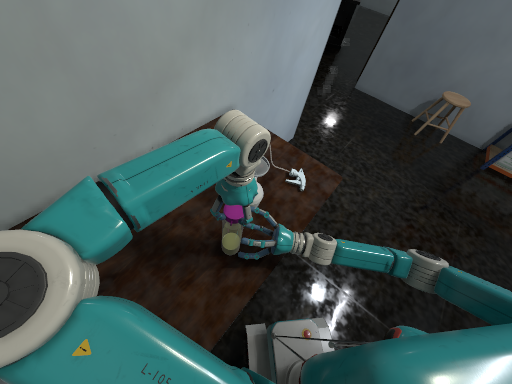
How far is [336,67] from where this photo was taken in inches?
137.69

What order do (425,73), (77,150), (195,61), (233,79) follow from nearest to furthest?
1. (77,150)
2. (195,61)
3. (233,79)
4. (425,73)

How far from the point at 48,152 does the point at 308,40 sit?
56.93 inches

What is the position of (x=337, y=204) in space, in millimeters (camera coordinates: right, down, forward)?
(689, 106, 1828)

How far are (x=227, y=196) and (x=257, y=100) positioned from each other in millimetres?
1055

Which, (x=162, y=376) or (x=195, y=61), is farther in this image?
(x=195, y=61)

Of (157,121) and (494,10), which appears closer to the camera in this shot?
(157,121)

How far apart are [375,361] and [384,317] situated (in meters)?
1.408

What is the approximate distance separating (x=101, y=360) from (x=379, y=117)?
129.46 inches

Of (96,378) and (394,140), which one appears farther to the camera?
(394,140)

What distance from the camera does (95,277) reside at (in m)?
0.222

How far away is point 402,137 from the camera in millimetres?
2568

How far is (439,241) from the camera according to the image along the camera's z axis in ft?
5.745

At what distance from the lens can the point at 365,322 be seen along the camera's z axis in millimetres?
1316

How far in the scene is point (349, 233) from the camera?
65.94 inches

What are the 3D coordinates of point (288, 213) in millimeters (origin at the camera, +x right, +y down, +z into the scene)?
(121, 80, 805)

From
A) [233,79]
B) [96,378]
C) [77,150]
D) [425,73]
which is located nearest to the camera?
[96,378]

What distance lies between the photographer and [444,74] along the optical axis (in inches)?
97.91

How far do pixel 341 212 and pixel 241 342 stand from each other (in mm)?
1187

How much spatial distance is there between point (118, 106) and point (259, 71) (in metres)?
0.747

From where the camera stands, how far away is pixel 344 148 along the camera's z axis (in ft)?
7.508

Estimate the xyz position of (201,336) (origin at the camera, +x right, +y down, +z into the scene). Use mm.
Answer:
(-138, 367, 549)

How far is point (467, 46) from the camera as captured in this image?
88.90 inches
